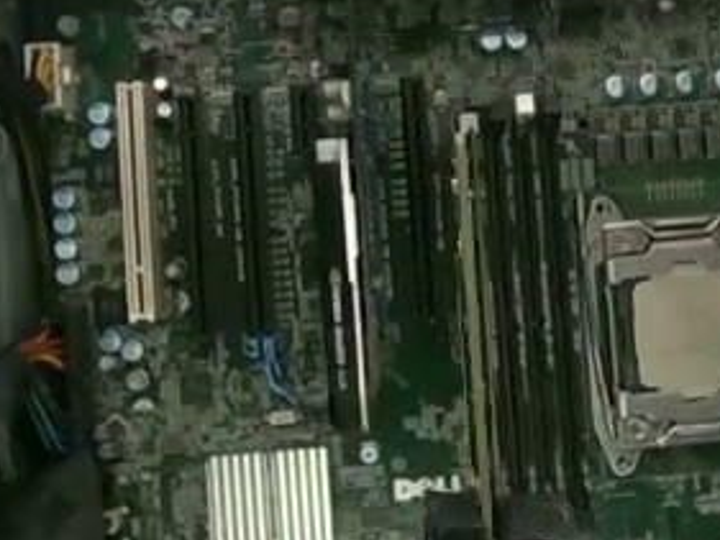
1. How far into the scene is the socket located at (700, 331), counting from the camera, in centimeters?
Close to 37.1 centimeters.
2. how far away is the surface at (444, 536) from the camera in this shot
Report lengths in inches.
Depth: 6.0 inches.
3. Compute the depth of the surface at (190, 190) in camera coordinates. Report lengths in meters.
Approximately 0.372 meters.
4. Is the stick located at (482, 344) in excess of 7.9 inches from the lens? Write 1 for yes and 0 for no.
1
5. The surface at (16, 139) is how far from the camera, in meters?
Around 0.367 meters.
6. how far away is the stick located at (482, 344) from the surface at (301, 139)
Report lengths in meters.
Approximately 0.101 meters.
